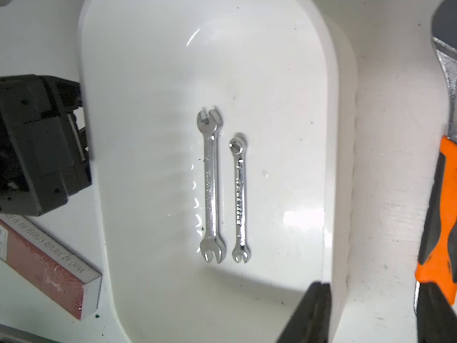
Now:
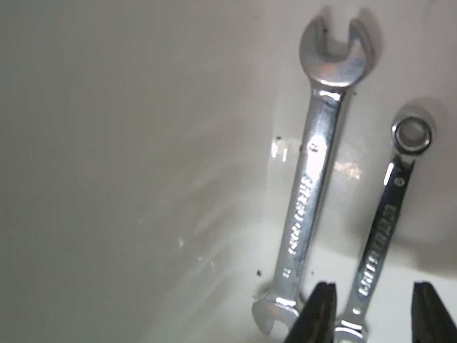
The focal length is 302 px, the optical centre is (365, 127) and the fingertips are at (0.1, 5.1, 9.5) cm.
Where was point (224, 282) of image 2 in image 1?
[183, 232]
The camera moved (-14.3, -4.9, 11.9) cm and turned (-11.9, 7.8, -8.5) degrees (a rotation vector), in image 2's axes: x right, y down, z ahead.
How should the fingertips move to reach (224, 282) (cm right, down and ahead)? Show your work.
In image 1: (183, 232)
Lens distortion: small
Corrected for the turn = (183, 232) rotated by (11.9, -7.8, 8.5) degrees = (121, 140)
Parallax in y = 140 − 282 = -142 px
Pixels from centre = 140 − 127 = 13 px
Depth = (focal length × move down − pixels from centre × move ahead) / parallax = (302 × (-4.9) − 13 × 11.9) / (-142) = (-1479.8 − 154.7) / (-142) = -1634.5 / (-142) = 11.5 cm
Right of the camera ≈ -5.4 cm
Down from the camera ≈ 5.5 cm
Offset = (right, down, depth) − fingertips = (-5.4, 5.5, 11.5) − (0.1, 5.1, 9.5) = (-5.5, 0.4, 2.0) cm
Between the fingers? no
